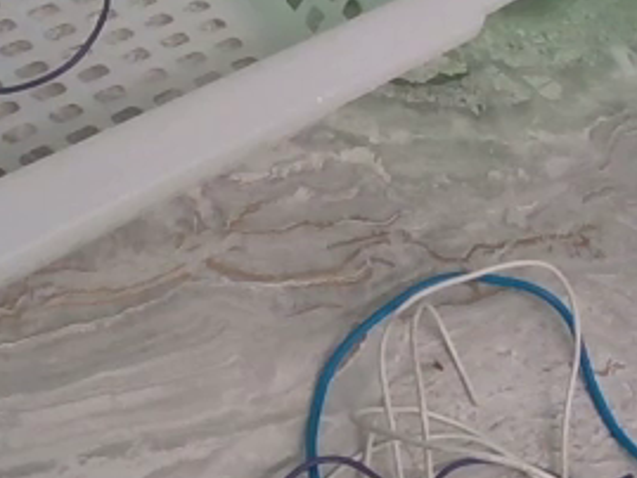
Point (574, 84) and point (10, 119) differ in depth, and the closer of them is point (10, 119).
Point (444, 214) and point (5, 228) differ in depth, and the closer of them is point (5, 228).
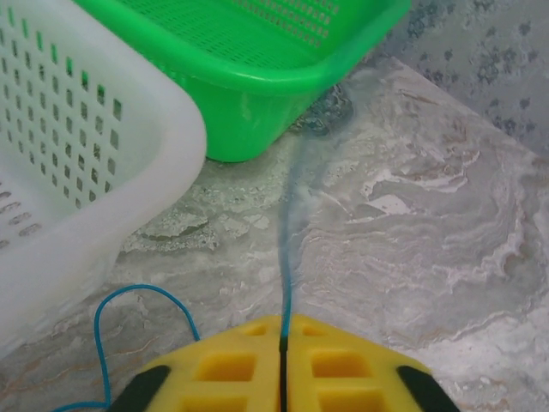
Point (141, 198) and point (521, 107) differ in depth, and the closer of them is point (141, 198).
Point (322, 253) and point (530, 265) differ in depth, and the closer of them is point (322, 253).
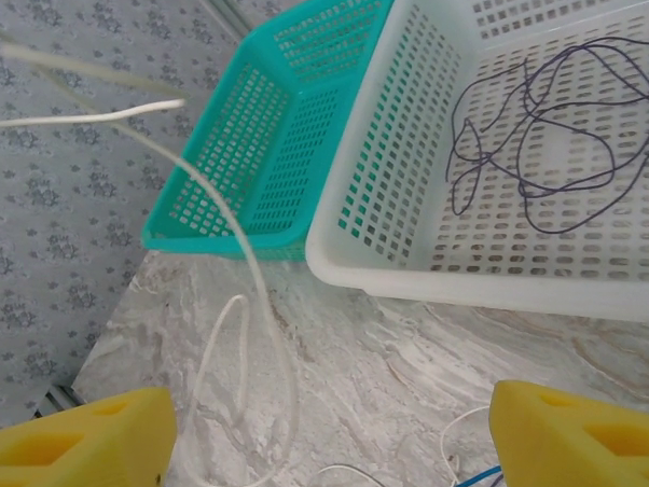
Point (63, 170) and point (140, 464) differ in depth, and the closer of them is point (140, 464).
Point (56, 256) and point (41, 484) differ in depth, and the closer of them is point (41, 484).
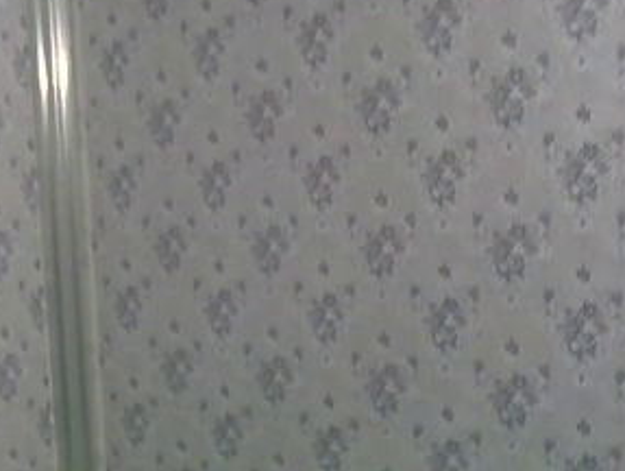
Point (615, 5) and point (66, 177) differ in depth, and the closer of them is point (615, 5).
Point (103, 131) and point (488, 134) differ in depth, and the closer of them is point (488, 134).
